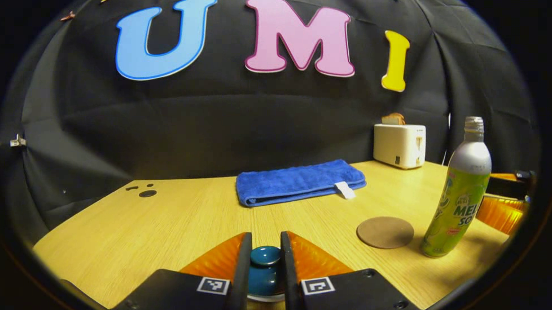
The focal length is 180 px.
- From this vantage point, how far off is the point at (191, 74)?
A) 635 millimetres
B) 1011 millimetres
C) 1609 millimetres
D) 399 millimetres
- D) 399 millimetres
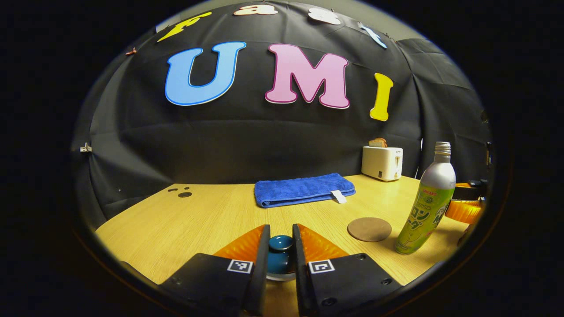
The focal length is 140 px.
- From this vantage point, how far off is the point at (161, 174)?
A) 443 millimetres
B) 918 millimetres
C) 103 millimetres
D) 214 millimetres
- A) 443 millimetres
